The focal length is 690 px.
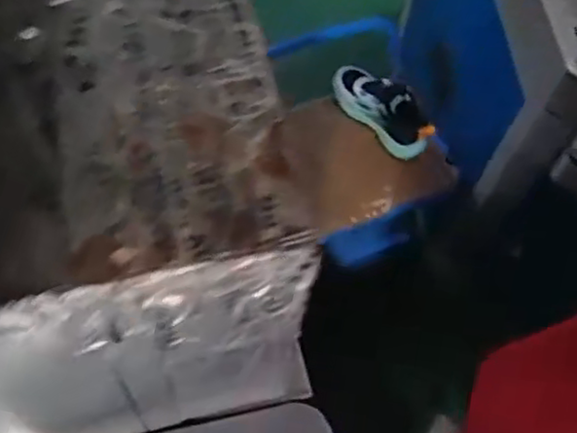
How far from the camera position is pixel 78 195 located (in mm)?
465

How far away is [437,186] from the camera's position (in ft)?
4.112

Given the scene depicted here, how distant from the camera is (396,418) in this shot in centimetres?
173.1

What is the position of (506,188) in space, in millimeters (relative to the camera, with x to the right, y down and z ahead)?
(353, -46, 1146)

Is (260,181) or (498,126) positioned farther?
(498,126)

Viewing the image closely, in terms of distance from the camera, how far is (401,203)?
4.056 ft

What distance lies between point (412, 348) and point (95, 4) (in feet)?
4.374

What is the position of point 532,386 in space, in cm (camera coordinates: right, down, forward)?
(17.5, 12.2, 50.8)

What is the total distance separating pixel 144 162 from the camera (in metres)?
0.482

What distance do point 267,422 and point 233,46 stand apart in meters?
0.450

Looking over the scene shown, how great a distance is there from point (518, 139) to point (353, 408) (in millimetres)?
904

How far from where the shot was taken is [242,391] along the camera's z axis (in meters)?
0.802

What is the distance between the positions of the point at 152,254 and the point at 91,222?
1.84 inches

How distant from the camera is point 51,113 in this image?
499mm

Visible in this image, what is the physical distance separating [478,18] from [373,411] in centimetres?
96.5

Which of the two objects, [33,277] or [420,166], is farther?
[420,166]

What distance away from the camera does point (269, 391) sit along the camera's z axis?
81.2 cm

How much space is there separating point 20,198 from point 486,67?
108.1 cm

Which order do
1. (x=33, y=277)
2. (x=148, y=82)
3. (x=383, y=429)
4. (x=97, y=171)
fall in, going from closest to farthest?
(x=33, y=277)
(x=97, y=171)
(x=148, y=82)
(x=383, y=429)

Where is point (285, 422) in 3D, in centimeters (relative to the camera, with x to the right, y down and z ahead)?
(-0.4, 23.7, 79.7)

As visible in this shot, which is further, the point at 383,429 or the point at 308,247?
the point at 383,429

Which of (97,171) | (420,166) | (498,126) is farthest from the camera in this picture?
(498,126)

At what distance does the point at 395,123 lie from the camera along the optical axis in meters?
1.232
